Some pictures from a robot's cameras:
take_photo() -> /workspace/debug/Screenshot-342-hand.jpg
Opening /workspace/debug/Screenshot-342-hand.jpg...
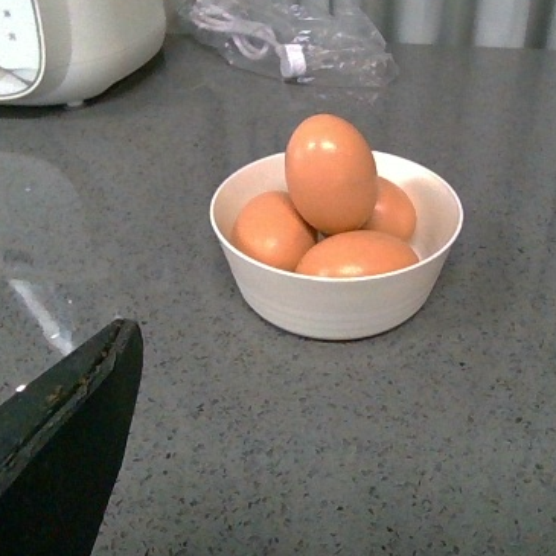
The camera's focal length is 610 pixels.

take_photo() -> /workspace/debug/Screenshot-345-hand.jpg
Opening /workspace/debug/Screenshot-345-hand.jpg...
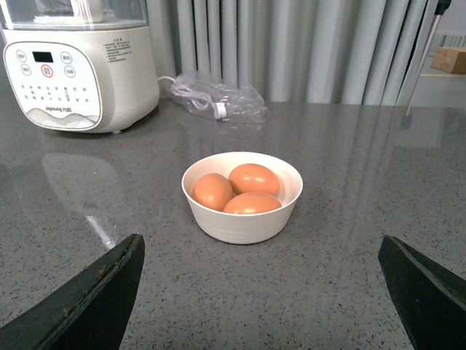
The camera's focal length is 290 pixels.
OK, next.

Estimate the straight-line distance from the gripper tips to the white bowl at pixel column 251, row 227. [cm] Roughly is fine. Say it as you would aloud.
fifteen centimetres

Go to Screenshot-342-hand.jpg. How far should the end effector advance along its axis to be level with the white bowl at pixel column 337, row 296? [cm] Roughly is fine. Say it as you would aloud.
twelve centimetres

